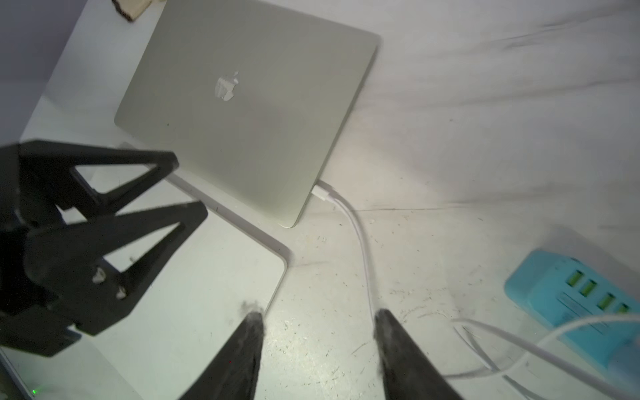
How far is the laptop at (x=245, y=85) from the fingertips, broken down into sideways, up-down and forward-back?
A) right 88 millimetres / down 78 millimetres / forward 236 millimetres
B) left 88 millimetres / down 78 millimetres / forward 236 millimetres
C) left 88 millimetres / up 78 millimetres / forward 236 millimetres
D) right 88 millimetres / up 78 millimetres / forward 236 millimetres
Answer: C
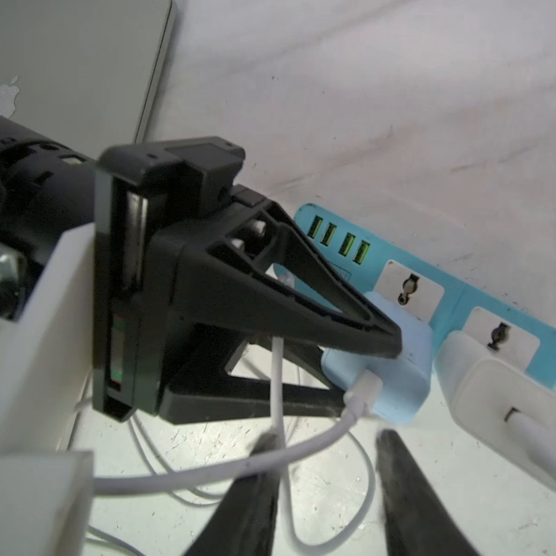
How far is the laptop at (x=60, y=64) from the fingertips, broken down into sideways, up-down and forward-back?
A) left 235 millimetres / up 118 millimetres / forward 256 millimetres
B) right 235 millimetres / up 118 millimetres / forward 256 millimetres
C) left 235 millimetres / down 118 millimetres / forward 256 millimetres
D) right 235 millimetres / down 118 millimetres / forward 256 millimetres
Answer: A
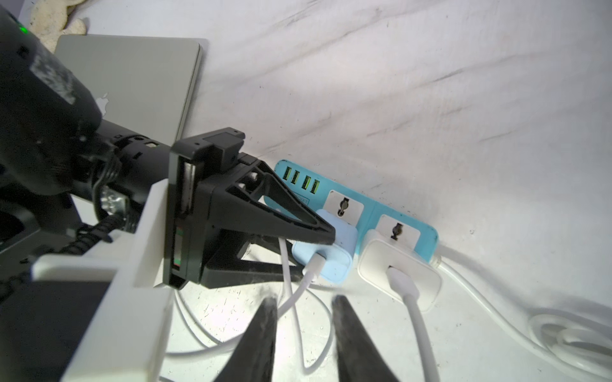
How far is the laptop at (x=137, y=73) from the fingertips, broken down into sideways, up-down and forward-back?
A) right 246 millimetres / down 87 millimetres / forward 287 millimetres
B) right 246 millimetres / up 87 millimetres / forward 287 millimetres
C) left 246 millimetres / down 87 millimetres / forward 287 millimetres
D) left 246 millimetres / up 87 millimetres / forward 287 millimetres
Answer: D
